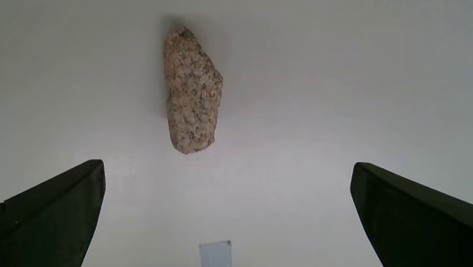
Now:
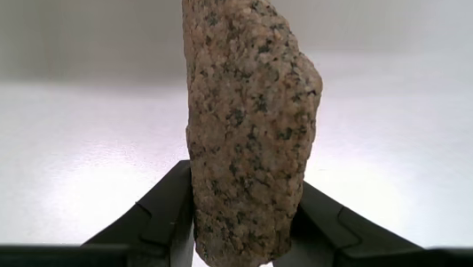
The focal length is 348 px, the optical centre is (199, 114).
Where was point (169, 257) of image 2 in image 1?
on the gripper
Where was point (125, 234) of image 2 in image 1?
on the gripper
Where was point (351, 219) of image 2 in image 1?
on the gripper
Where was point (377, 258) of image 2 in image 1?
on the gripper
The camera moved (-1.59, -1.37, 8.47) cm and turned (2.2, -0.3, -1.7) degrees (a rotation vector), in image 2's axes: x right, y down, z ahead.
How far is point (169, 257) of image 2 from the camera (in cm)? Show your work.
Same point in image 1: it moves with the camera, so can't triangulate
Estimated depth: about 6.0 cm
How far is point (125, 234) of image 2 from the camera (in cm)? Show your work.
Same point in image 1: it moves with the camera, so can't triangulate
Estimated depth: about 6.2 cm
